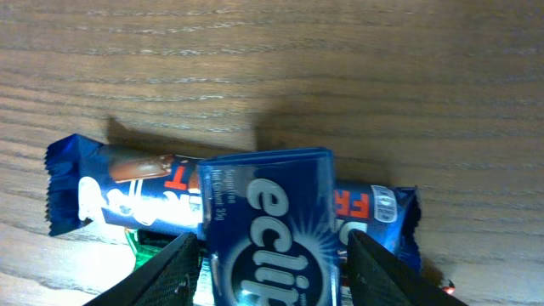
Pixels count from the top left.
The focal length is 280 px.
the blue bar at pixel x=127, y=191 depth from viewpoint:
10.2 centimetres
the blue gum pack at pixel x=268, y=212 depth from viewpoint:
7.7 centimetres
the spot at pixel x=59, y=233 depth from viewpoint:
10.4 centimetres
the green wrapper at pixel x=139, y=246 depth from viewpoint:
10.9 centimetres
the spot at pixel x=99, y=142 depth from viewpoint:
11.2 centimetres
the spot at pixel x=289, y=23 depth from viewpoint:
10.8 centimetres
